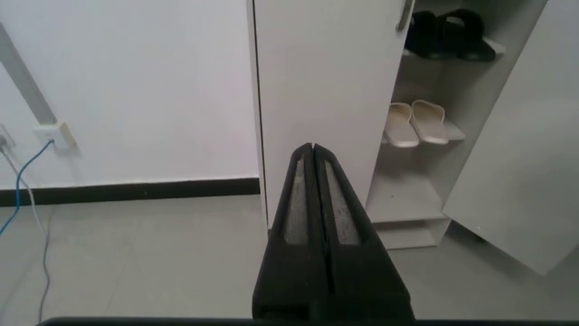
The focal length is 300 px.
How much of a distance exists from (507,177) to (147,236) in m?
0.911

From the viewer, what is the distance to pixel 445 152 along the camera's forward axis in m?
0.755

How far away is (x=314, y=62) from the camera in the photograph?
45.8 cm

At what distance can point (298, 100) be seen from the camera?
0.498m

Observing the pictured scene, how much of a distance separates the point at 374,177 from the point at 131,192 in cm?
74.8

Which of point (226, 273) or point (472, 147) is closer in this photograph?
point (472, 147)

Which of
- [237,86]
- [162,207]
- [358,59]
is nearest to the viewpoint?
[358,59]

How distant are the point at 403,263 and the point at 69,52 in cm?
97.2

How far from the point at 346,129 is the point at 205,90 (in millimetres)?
397

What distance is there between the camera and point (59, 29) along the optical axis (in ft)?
2.107

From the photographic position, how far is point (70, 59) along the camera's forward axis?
0.682m

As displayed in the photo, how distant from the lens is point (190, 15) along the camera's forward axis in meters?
0.646

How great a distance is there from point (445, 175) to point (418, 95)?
0.740ft

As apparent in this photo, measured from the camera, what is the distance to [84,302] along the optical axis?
0.730m

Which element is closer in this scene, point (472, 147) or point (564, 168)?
point (564, 168)

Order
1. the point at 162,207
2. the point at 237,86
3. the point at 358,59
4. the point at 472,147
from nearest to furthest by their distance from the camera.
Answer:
the point at 358,59
the point at 472,147
the point at 237,86
the point at 162,207

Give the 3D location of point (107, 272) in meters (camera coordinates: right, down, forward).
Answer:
(-0.480, 0.280, 0.787)

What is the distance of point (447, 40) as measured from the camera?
544mm

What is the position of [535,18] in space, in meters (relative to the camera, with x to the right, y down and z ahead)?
(0.399, -0.239, 0.479)

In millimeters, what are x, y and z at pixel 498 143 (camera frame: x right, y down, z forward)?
(413, -45, 579)

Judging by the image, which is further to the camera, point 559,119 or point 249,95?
point 249,95

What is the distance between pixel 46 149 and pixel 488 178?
1.119m

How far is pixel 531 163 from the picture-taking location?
0.548m
